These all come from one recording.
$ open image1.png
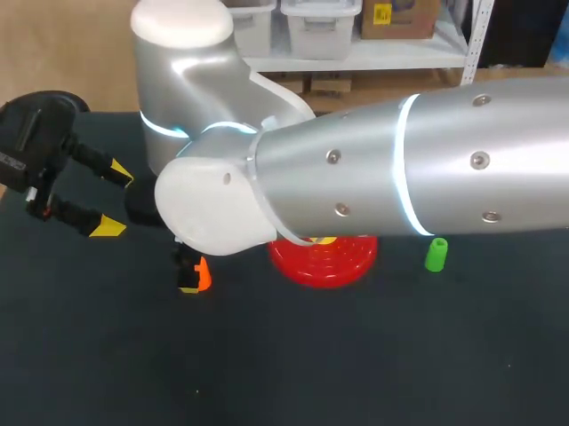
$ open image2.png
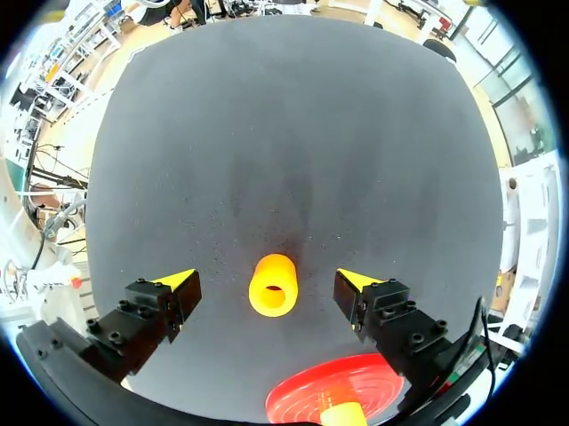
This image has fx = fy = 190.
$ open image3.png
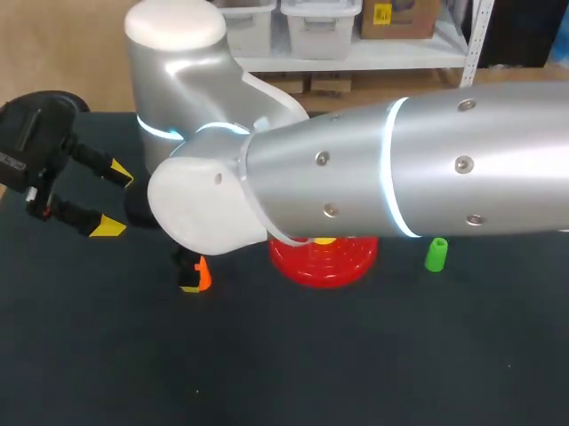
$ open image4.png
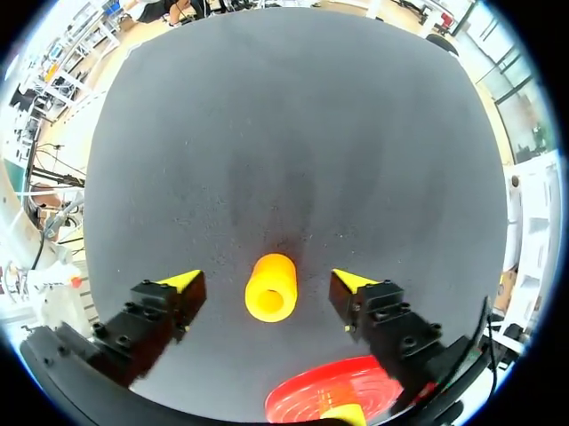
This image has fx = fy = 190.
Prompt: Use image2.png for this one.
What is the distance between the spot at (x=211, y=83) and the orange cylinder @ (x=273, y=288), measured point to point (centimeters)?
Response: 20.3 centimeters

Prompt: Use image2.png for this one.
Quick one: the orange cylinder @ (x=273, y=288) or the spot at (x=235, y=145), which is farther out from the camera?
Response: the spot at (x=235, y=145)

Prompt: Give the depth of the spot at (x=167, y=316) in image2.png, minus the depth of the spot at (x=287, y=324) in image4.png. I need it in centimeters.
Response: -7.4 centimeters

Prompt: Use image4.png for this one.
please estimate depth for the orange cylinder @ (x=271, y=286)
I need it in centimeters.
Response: 8.8 centimeters

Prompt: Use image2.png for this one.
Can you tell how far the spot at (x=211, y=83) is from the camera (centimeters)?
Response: 16.5 centimeters

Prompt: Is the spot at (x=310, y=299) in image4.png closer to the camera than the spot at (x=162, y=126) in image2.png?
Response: yep

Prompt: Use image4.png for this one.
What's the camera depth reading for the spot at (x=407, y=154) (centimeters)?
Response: 13.7 centimeters

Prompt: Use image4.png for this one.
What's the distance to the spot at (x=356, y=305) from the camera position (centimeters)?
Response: 7.1 centimeters

